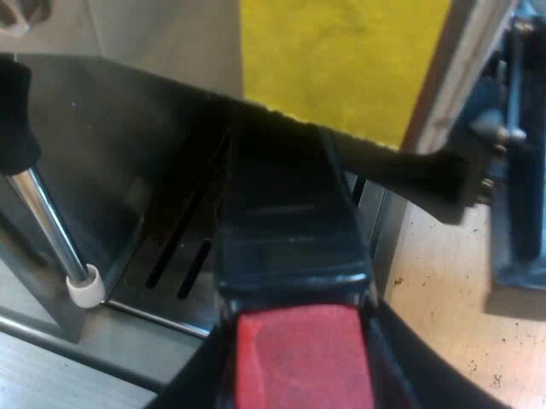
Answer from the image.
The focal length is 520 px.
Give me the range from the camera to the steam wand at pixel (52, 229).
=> Somewhere near 173 mm.
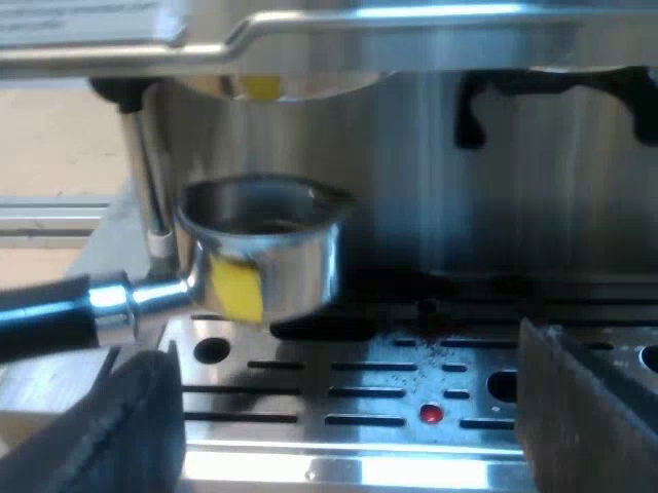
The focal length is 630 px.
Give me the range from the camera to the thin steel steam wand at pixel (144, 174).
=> Somewhere near 324 mm.
